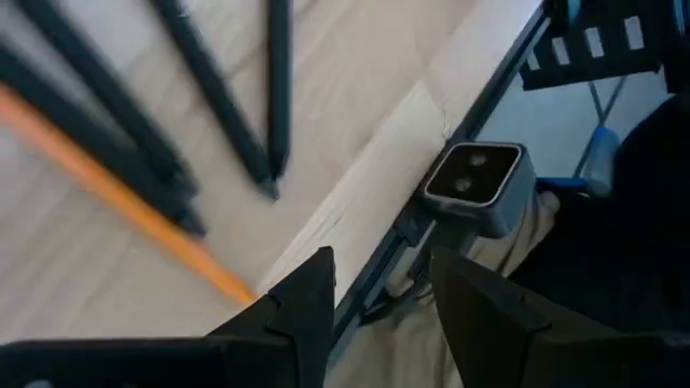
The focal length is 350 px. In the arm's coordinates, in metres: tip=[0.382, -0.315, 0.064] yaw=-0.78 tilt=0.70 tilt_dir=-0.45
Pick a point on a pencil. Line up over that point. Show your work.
Pencil: at (119, 194)
Where the gripper would land: (281, 225)
Gap right in the image: about -0.061 m
Gap up in the image: about 0.019 m
Image right, in the arm's axes = (cos(yaw), sin(yaw)) = (cos(-0.78), sin(-0.78)) = (0.711, -0.703)
Image up, in the arm's axes = (-sin(yaw), cos(yaw)) = (0.703, 0.711)
Move = gap right * image right + gap up * image up = -0.061 * (0.711, -0.703) + 0.019 * (0.703, 0.711) = (-0.030, 0.056) m
Target = tip + move = (0.382, -0.315) + (-0.030, 0.056) = (0.352, -0.259) m
Length of the move = sqrt((-0.030)^2 + 0.056^2) = 0.064 m
Already lined up (within 0.02 m)? 0.064 >= 0.02, so no
